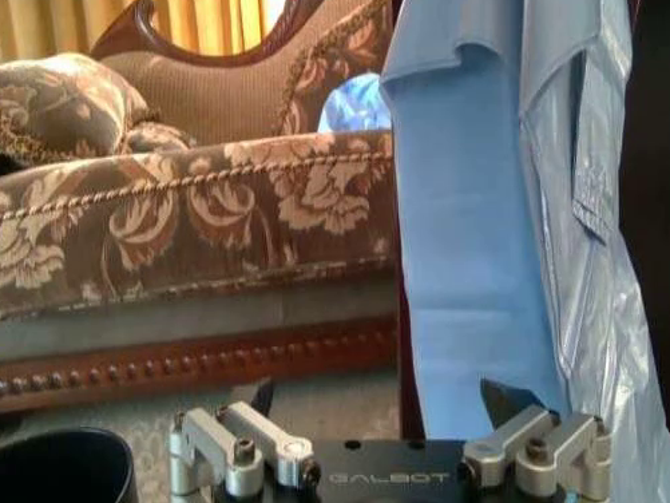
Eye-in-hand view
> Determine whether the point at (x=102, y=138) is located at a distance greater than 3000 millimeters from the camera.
no
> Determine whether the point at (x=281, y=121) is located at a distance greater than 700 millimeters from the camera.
yes
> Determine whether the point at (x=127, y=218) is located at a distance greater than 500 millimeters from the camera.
yes
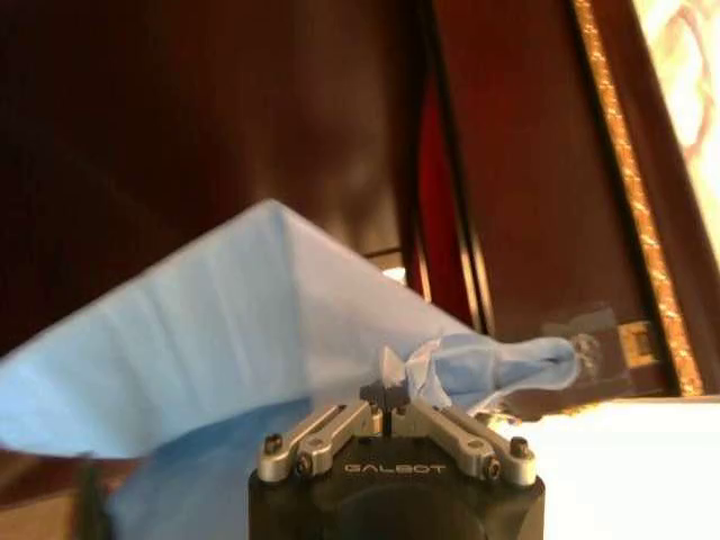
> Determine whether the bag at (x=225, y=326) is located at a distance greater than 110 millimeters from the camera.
yes
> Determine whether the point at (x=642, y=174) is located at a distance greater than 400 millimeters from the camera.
no
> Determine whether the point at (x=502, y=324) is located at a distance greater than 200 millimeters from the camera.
yes
